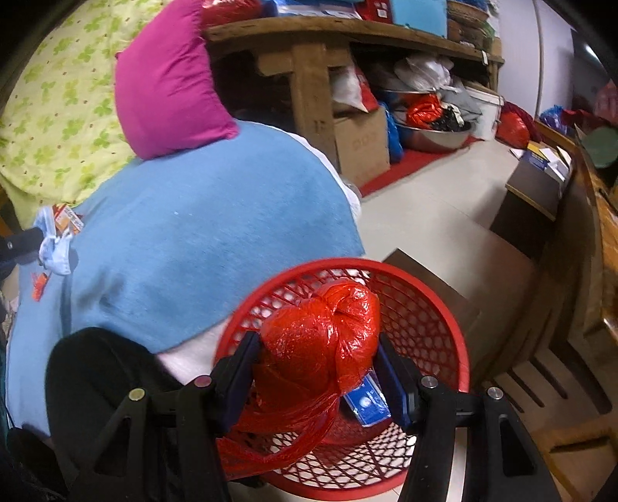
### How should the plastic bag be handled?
Grip it gently by the gathered plastic so that it doesn't tear.

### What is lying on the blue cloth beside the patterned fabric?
Pillow

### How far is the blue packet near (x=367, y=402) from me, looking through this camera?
About 237 millimetres.

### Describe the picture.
A black gripper holds a shiny plastic bag over a round slatted basket in a cluttered room with a cloth-covered bed and a wooden table.

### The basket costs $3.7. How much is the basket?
The basket costs $3.7.

